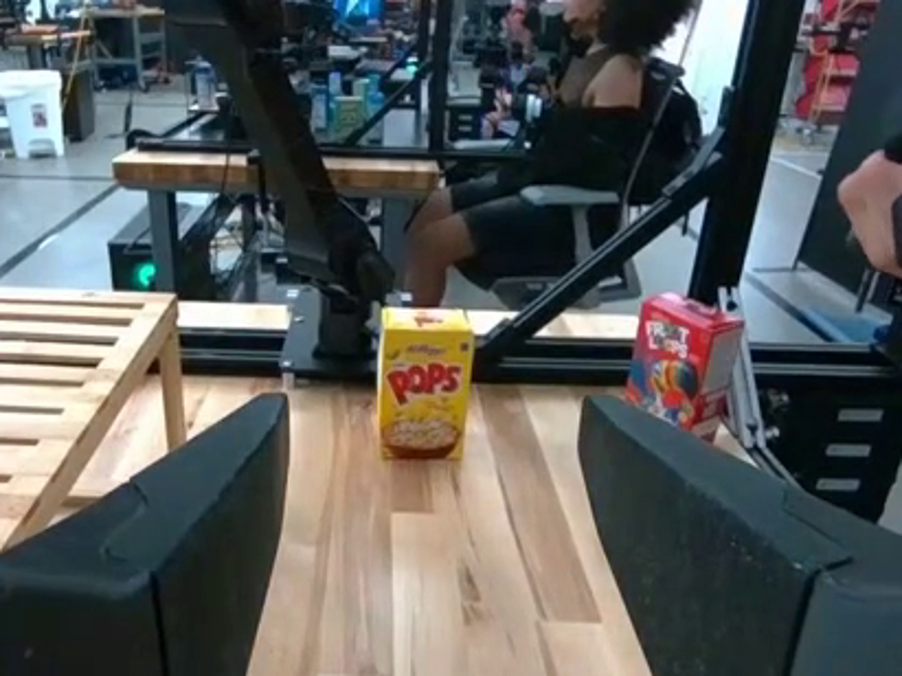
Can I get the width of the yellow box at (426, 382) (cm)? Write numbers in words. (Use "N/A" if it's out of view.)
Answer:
Eight centimetres.
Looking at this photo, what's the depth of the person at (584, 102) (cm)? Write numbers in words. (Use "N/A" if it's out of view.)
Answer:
One hundred seventy-six centimetres.
